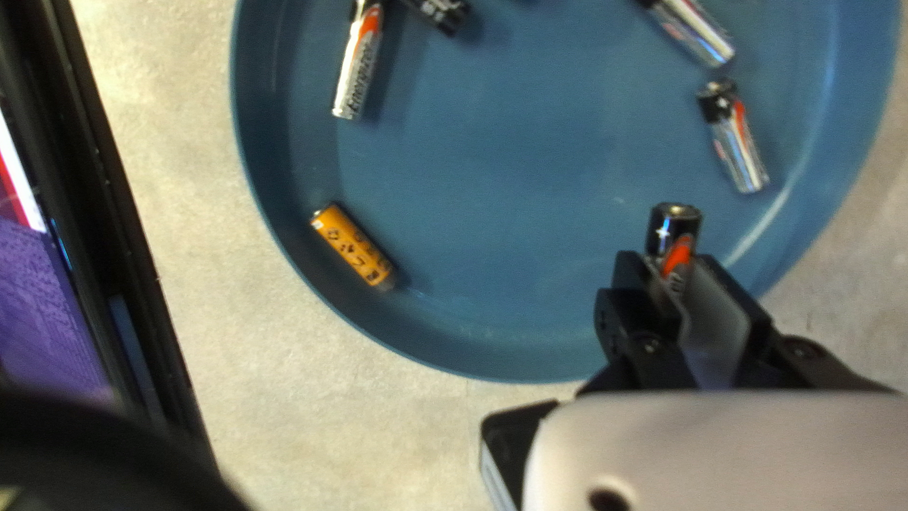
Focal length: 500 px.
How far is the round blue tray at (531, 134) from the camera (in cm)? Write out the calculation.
Actual size ≈ 24.6 cm
Edges: (253, 191), (847, 191)
Size in pixels = 847 - 253 = 594 px
Depth = focal length · actual size / size in pixels = 500 · 24.6 / 594 = 20.7 cm
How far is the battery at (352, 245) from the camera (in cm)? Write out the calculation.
Actual size ≈ 4.9 cm
Edges: (320, 210), (392, 288)
Size in pixels = √((392 - 320)² + (288 - 210)²) = 106 px
Depth = focal length · actual size / size in pixels = 500 · 4.9 / 106 = 23.1 cm
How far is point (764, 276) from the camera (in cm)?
22.9
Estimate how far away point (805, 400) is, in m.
0.077
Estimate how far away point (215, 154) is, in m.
0.224
